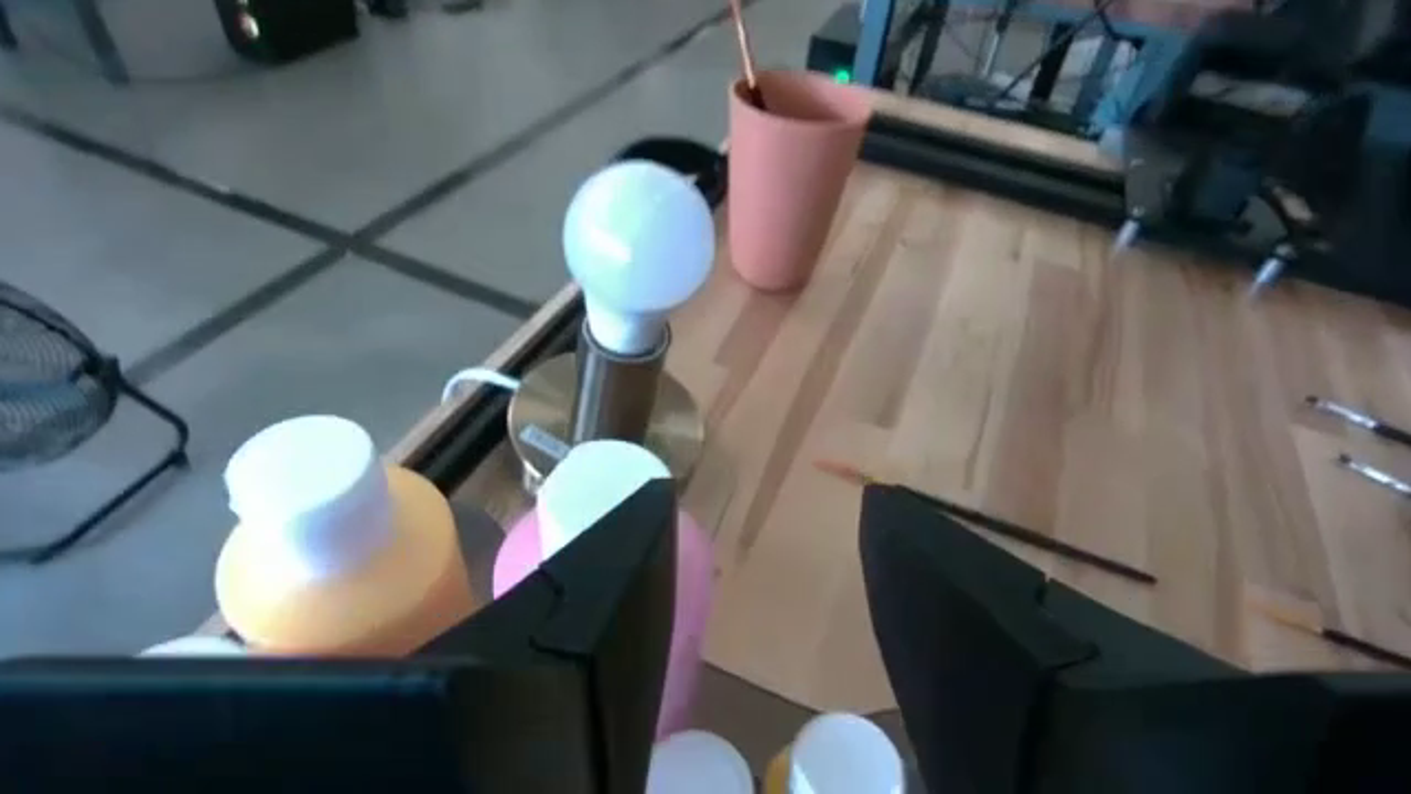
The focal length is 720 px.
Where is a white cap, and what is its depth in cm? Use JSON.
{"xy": [305, 475], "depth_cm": 13.8}
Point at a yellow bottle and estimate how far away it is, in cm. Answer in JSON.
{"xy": [340, 565], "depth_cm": 14.5}
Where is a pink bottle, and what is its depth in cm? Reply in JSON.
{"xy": [605, 470], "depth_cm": 14.6}
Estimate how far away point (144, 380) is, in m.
1.533
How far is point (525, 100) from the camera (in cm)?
281.7
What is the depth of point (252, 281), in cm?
182.2
